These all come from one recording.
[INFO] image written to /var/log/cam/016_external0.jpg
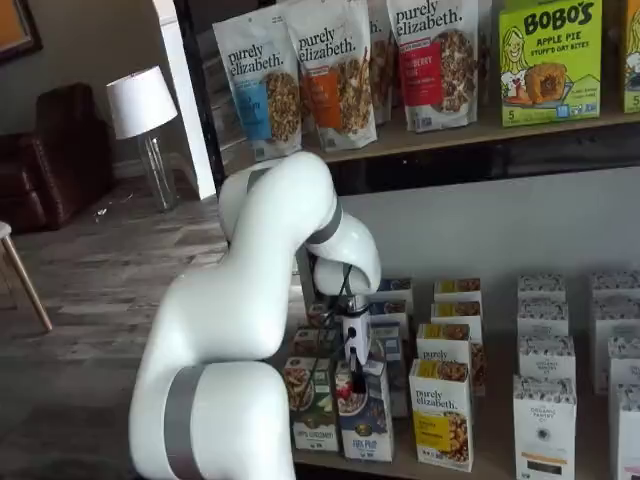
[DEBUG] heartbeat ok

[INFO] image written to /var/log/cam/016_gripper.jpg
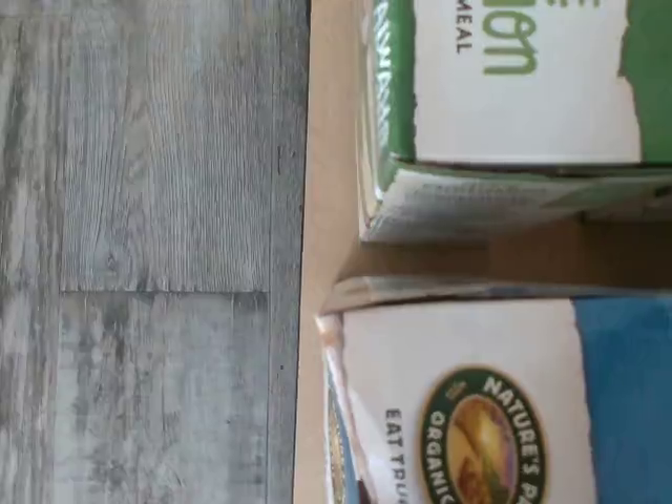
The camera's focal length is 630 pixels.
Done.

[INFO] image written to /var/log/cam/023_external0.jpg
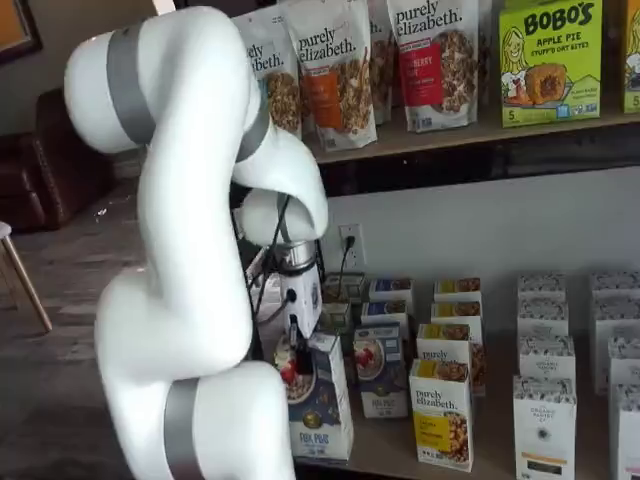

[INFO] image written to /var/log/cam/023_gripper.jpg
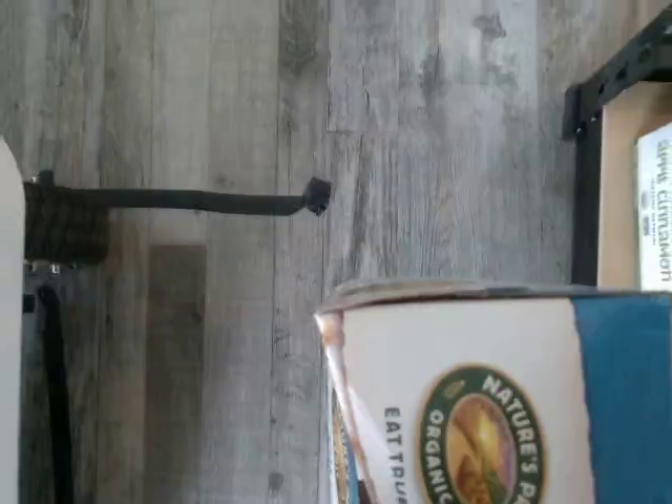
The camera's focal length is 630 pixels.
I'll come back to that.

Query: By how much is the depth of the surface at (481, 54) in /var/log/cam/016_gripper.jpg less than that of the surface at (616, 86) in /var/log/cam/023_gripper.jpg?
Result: 36.6 cm
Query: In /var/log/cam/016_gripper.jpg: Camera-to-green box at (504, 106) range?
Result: around 11.7 cm
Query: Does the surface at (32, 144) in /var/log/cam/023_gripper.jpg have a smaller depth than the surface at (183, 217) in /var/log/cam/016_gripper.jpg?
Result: no
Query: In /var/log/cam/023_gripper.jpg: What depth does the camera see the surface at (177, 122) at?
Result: around 61.7 cm
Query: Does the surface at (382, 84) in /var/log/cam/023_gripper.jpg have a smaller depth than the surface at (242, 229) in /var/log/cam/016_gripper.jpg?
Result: no
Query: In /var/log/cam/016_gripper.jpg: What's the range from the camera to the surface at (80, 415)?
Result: around 39.7 cm
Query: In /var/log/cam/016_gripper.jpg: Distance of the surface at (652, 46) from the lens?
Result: around 11.8 cm
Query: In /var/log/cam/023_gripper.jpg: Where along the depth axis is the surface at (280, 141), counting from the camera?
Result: around 61.2 cm
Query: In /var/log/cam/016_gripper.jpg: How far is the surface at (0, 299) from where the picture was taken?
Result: around 40.3 cm
